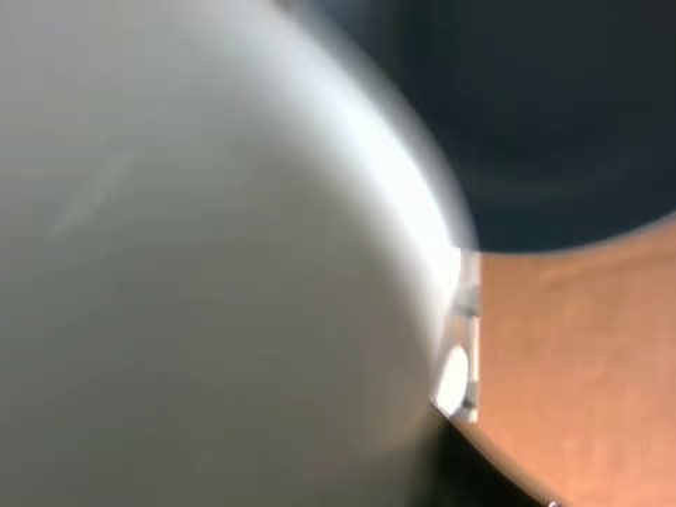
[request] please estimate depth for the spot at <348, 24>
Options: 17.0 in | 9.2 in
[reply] 9.2 in
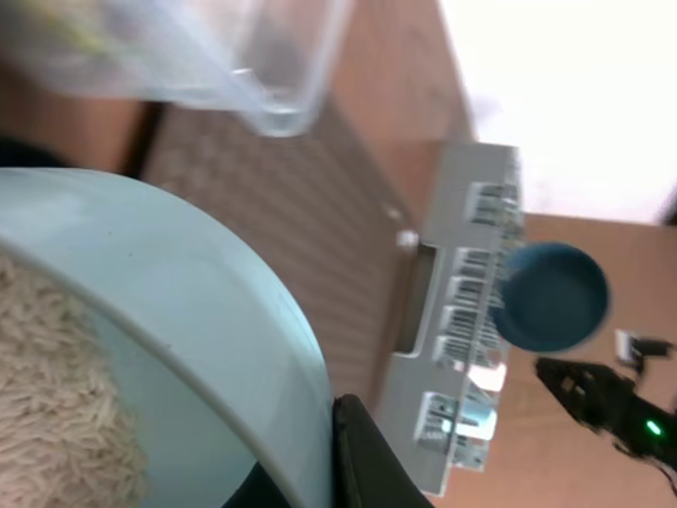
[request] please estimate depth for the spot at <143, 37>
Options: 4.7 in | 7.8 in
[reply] 4.7 in
